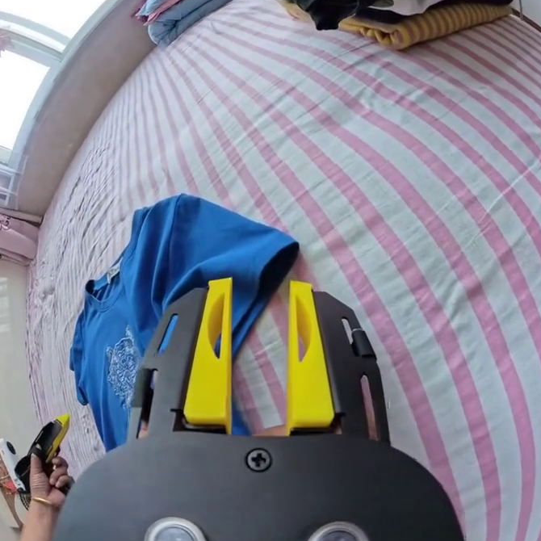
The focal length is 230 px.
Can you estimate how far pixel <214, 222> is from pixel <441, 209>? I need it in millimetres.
261 millimetres
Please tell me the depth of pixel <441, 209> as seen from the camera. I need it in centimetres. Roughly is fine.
17 centimetres
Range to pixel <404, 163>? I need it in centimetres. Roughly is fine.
19 centimetres
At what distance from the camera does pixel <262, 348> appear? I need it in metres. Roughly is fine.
0.23 metres
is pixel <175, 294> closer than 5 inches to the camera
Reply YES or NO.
NO
